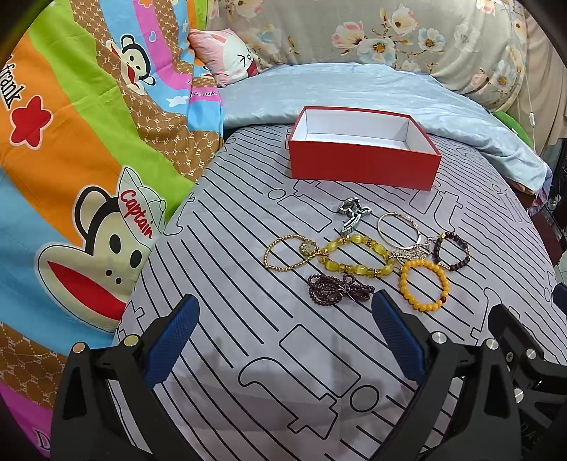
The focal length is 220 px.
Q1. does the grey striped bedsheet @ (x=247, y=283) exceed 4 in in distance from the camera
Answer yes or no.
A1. Yes

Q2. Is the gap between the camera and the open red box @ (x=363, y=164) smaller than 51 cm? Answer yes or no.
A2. Yes

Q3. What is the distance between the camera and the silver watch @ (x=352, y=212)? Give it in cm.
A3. Around 26.4 cm

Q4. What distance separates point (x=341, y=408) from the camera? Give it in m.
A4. Around 0.130 m

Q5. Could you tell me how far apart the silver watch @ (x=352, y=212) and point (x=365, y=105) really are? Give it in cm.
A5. Around 38.7 cm

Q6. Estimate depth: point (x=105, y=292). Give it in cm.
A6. Around 19.4 cm

